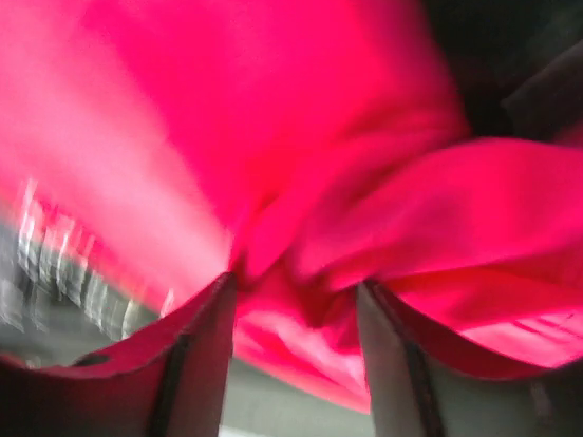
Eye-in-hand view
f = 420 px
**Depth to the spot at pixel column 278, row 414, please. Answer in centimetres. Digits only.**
31

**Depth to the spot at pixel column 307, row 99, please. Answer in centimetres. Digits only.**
13

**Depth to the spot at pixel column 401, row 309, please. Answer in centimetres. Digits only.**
10

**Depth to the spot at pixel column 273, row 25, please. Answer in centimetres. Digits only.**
12

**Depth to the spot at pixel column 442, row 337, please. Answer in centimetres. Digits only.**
9

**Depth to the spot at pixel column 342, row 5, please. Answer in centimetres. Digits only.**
11

